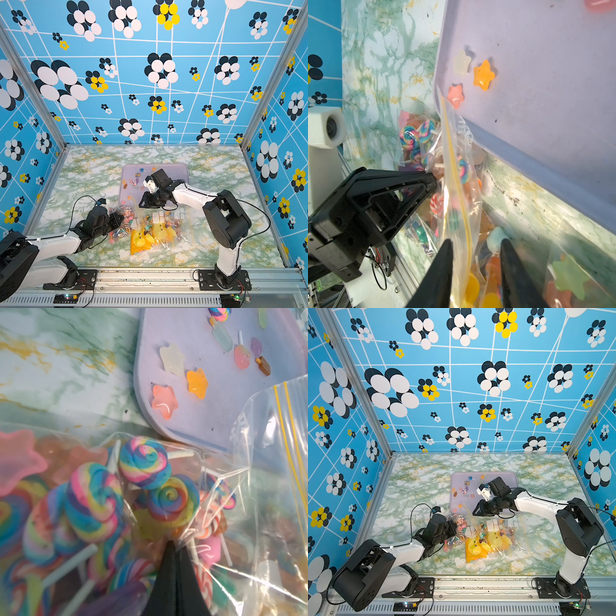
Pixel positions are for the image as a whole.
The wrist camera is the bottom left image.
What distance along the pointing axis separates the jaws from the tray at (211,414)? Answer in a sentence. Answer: Depth-wise, along the approach, the tray at (211,414) lies in front of the fingers by 8.7 cm.
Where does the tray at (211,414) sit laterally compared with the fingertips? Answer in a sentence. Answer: Relative to the jaws, the side-to-side position of the tray at (211,414) is 3.4 cm to the right.
